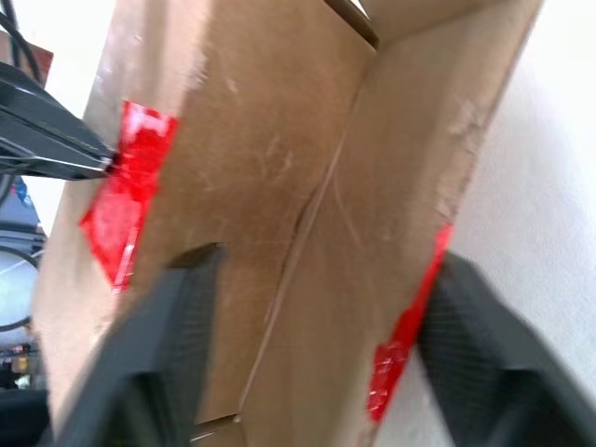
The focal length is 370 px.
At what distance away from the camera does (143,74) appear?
4.20 inches

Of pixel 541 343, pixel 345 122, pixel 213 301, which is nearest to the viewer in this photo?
pixel 541 343

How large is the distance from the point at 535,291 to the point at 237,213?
0.087m

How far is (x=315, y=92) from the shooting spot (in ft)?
0.393

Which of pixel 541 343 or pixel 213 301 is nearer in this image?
pixel 541 343

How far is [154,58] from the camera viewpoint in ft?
0.336

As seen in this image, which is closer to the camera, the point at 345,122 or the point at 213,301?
the point at 213,301

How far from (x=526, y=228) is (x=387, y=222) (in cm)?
4.4

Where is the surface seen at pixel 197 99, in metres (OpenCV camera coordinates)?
(-0.024, -0.032, 0.093)

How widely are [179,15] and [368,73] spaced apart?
0.065 metres

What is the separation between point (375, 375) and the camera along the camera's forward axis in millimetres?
75

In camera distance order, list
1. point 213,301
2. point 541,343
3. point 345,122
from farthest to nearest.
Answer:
point 345,122 → point 213,301 → point 541,343

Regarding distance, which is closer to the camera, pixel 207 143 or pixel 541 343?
pixel 541 343

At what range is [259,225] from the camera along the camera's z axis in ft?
0.408

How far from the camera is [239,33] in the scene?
3.73 inches

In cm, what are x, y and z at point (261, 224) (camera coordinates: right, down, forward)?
(-1.1, 0.1, 12.5)

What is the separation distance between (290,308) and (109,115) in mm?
92

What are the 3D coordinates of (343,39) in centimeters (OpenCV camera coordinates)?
(1.7, -6.0, 11.9)

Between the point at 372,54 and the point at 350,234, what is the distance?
0.067 metres

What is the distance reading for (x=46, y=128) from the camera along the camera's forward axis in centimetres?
10.4

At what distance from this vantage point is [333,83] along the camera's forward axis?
123mm

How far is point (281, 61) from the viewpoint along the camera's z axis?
0.355 ft
